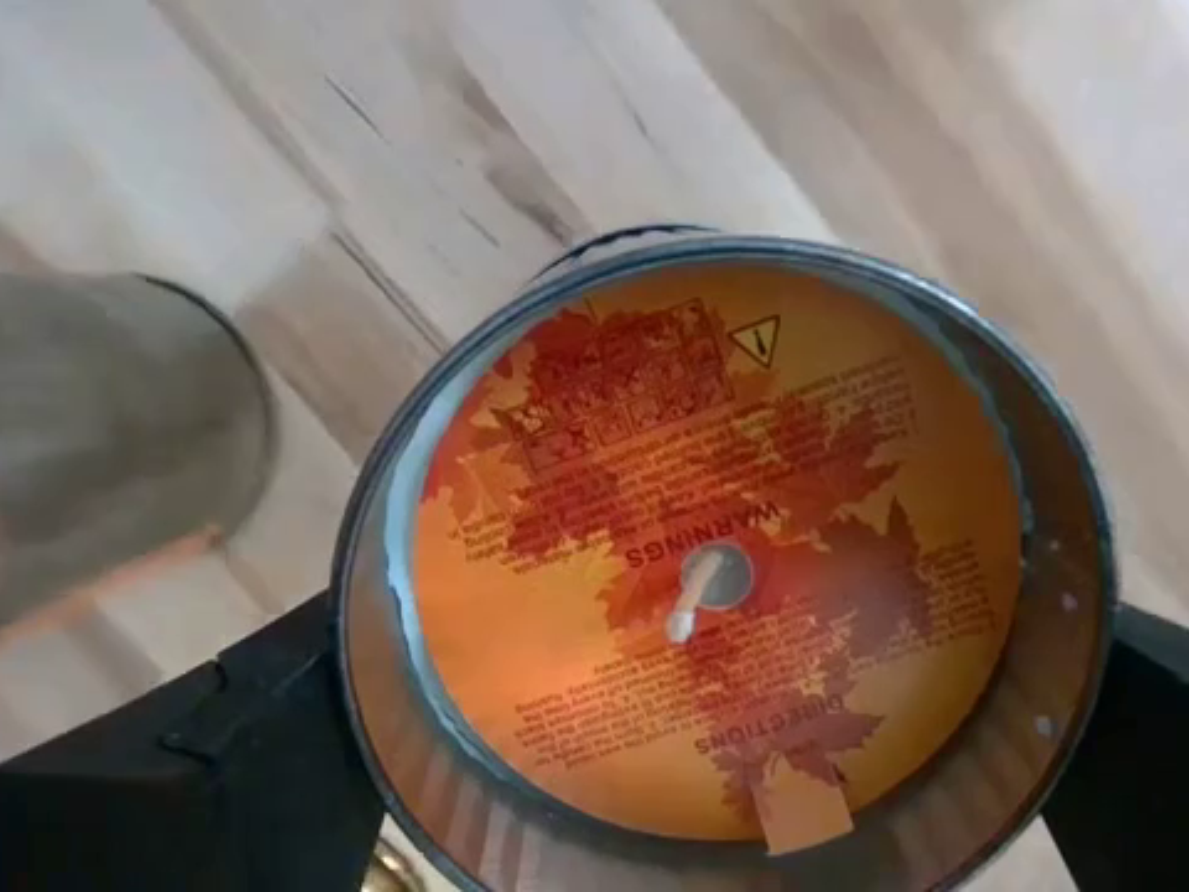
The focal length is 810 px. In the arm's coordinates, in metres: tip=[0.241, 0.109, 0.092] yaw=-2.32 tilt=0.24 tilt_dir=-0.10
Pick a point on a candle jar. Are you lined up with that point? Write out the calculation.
Candle jar: pixel (724, 595)
Where the gripper would land: (716, 583)
Offset right in the picture ≈ 0.002 m
Offset up in the picture ≈ 0.006 m
Picture right, in the arm's axes = (cos(yaw), sin(yaw)) = (cos(-2.32), sin(-2.32)) = (-0.681, -0.732)
Picture up, in the arm's axes = (-sin(yaw), cos(yaw)) = (0.732, -0.681)
Move = offset right × picture right + offset up × picture up = 0.002 × (-0.681, -0.732) + 0.006 × (0.732, -0.681) = (0.003, -0.006) m
Goal = tip + move = (0.241, 0.109) + (0.003, -0.006) = (0.244, 0.103) m
Length of the move = √(0.003² + (-0.006)²) = 0.007 m
Lined up (within 0.02 m)? 0.007 < 0.02, so yes
